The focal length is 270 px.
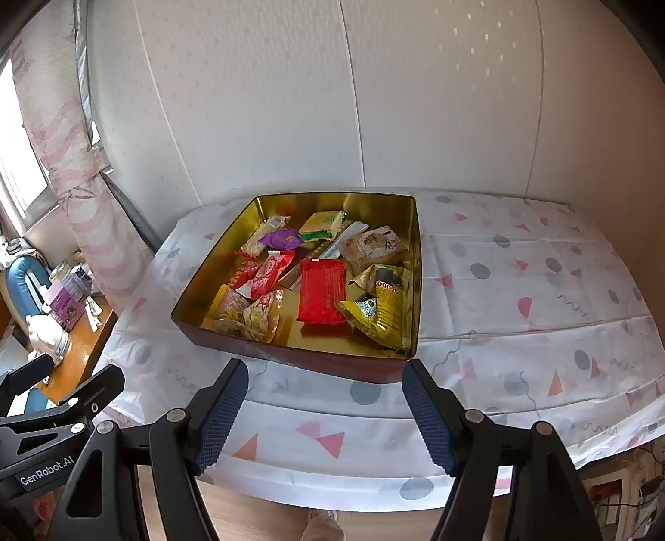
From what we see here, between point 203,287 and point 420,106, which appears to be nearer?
point 203,287

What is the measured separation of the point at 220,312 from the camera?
30.6 centimetres

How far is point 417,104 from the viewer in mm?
409

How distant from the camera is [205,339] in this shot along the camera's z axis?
11.07 inches

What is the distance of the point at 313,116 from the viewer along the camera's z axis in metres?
0.45

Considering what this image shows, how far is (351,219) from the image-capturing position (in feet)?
1.47

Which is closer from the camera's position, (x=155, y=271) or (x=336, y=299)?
(x=336, y=299)

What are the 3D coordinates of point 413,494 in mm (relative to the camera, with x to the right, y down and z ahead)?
(75, 197, 165)

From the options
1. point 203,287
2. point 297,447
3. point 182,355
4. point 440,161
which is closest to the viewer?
point 297,447

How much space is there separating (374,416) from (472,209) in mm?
399

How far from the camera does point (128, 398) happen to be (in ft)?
0.82

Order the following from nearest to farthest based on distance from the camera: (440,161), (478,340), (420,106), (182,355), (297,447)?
(297,447)
(478,340)
(182,355)
(420,106)
(440,161)

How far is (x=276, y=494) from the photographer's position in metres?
0.18

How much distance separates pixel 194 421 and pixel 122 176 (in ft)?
2.52

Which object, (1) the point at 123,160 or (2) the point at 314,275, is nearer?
(2) the point at 314,275

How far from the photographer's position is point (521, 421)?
7.37 inches

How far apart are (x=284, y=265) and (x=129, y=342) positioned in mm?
285

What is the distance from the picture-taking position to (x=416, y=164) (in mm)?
493

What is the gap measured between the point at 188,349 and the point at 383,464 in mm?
273

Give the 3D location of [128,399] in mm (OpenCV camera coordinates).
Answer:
(-277, 171, 249)

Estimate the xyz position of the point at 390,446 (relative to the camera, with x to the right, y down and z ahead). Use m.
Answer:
(0.055, 0.161, 0.202)

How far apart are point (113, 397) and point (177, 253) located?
41.6 centimetres

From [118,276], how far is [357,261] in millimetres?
502
